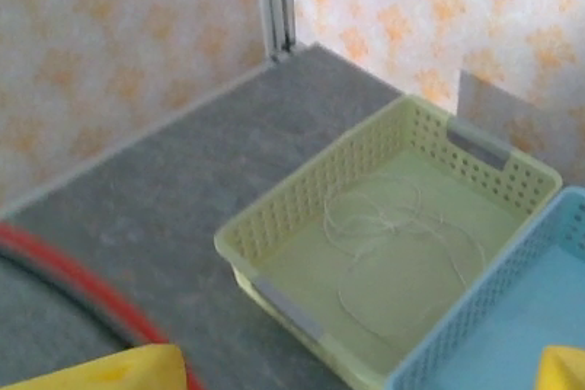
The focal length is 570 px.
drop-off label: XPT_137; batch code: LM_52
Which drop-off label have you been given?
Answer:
The drop-off label is XPT_137.
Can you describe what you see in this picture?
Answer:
A pale yellow basket holding a loose tangle of thin white string sits on a grey surface beside a light blue basket, with flower-patterned panels behind and a red and a black curved cable or tube at the left.
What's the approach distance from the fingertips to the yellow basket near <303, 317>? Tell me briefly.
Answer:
Around 29.1 cm to go.
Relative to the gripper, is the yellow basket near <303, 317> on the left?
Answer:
Yes.
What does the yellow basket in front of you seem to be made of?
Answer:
Plastic
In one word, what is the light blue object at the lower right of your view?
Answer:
Basket
